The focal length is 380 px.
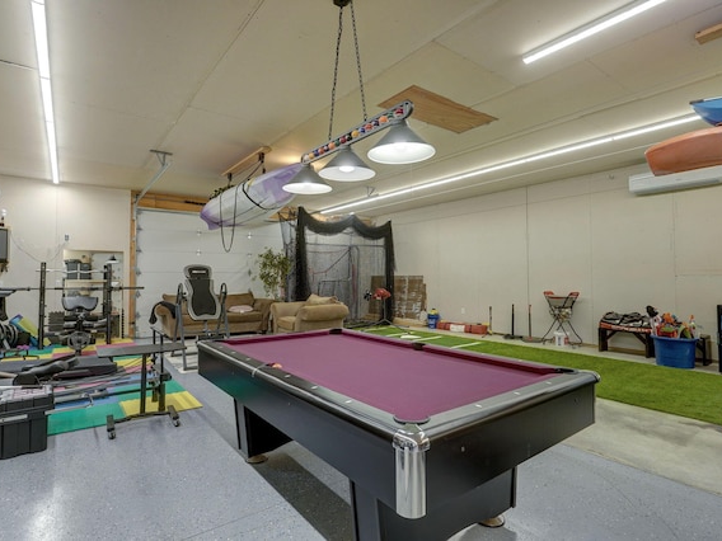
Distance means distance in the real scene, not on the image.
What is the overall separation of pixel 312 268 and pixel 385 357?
621 cm

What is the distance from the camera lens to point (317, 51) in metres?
3.00

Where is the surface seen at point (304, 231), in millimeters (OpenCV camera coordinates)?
(-1147, -787, 7679)

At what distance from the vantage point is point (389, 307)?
954 cm

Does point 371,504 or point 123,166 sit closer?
point 371,504

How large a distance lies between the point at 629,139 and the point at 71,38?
6.01 meters

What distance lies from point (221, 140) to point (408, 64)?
289 cm

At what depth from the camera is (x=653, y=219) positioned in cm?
583

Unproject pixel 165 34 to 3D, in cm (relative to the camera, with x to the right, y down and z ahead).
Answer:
(-145, -176, 283)

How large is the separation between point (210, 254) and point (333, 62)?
6.49 metres

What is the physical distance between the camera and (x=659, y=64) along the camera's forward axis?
315cm

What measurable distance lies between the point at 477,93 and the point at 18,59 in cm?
400

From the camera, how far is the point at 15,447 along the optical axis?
103 inches

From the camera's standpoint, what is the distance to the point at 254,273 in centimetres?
918

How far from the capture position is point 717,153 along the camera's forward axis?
2430 mm

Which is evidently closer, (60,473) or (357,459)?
(357,459)

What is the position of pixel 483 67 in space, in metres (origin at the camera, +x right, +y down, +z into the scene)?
(1.06, -1.75, 3.21)

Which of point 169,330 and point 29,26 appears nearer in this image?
point 29,26

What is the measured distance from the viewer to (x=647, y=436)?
2.80 m

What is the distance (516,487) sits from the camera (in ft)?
6.75

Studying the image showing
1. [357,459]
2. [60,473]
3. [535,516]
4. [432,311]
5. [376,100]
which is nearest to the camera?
[357,459]

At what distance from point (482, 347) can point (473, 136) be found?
3.43 m

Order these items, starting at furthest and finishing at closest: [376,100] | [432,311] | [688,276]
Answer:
[432,311] > [688,276] > [376,100]
